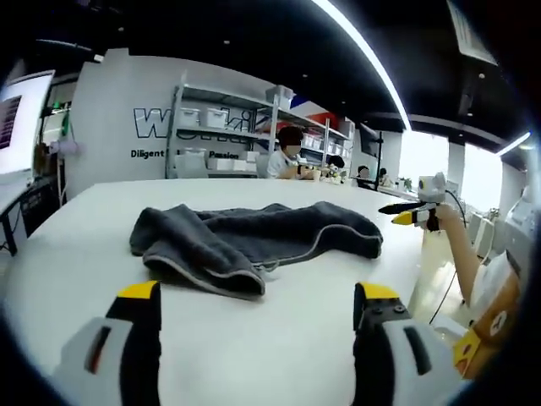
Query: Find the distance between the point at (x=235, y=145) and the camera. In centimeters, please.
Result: ~287.9 centimeters.
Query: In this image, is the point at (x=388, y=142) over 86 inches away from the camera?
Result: Yes.
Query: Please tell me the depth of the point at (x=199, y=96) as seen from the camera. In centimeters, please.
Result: ~211.5 centimeters.
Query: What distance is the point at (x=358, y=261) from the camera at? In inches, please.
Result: ~11.9 inches.
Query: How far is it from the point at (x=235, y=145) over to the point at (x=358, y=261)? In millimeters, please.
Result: ~2885 millimeters.
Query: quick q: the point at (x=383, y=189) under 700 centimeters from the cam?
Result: Yes.
